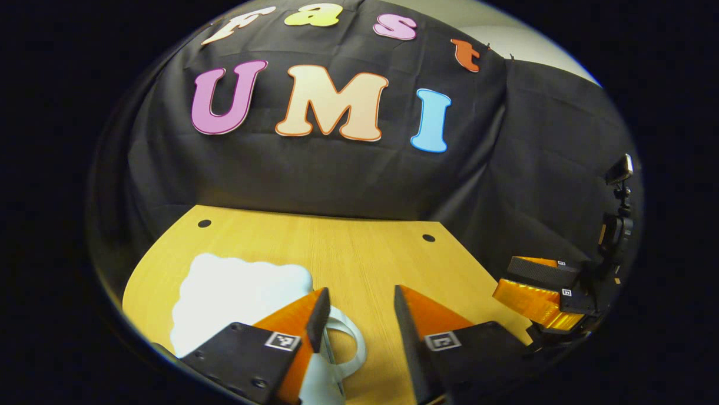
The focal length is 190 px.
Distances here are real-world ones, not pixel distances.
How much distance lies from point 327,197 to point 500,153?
73.7cm

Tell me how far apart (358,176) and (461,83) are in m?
0.60

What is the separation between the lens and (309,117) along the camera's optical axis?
48.6 cm

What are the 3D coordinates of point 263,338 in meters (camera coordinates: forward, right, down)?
(0.056, -0.045, 0.070)

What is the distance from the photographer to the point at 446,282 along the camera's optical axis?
41.7cm

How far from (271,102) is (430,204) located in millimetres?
695

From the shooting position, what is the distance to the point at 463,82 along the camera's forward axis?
0.51m

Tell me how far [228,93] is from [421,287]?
0.84 m

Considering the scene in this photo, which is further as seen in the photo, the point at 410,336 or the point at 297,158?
the point at 297,158

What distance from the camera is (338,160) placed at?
56.9 cm

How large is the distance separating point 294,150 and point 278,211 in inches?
10.08

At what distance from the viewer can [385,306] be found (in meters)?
0.33

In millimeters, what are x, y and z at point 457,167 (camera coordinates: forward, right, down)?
(642, 375, -158)

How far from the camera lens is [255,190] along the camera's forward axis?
0.58 metres

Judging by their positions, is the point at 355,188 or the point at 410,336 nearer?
the point at 410,336

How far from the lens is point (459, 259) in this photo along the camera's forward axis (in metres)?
0.52

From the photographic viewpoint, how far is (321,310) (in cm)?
10.3

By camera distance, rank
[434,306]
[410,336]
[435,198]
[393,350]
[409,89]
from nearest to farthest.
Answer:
[410,336] → [434,306] → [393,350] → [409,89] → [435,198]

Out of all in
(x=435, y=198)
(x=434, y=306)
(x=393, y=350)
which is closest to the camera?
(x=434, y=306)

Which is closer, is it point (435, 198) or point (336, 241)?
point (336, 241)

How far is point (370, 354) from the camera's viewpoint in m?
0.22

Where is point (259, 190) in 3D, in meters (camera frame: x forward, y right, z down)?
(0.578, -0.341, -0.051)

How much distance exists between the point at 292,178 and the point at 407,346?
58.7 cm
